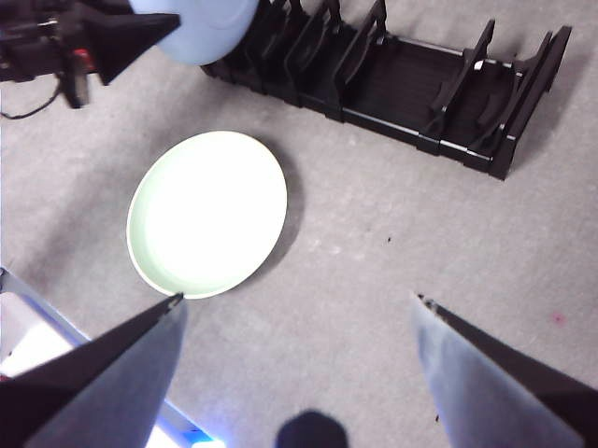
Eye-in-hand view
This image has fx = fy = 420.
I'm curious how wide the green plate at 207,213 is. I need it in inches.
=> About 7.8 in.
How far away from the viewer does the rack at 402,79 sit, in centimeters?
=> About 46.9 cm.
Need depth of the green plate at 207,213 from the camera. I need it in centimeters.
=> About 50.0 cm.
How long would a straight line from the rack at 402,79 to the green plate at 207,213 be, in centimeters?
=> About 26.9 cm.
